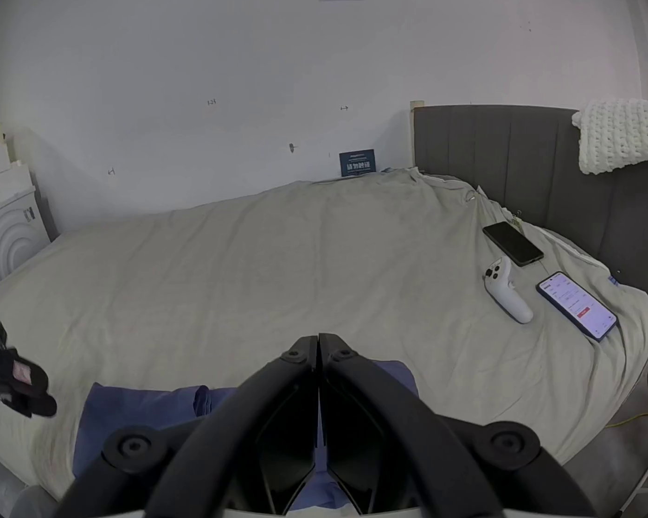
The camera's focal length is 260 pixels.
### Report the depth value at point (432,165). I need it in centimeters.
97.9

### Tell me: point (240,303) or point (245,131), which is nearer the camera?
point (240,303)

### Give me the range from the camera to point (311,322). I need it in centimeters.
41.8

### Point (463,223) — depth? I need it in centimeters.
59.0

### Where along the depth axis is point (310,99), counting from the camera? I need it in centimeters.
104.5

